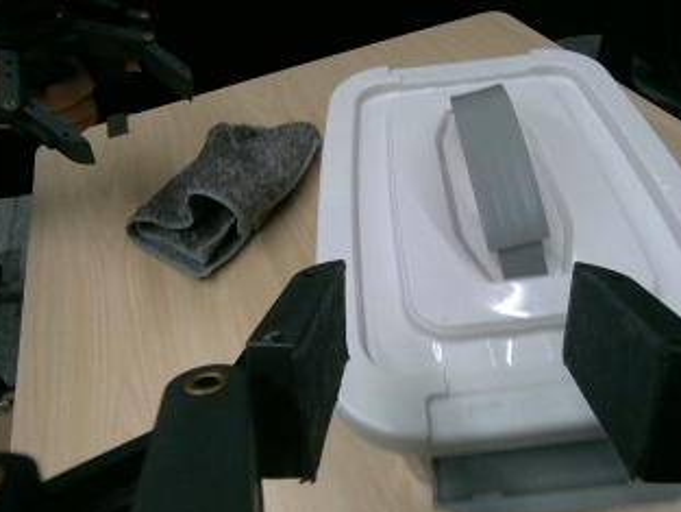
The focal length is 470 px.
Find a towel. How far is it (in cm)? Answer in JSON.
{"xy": [201, 190], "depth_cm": 34.9}
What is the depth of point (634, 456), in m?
0.076
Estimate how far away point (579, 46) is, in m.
1.771
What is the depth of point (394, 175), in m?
0.237
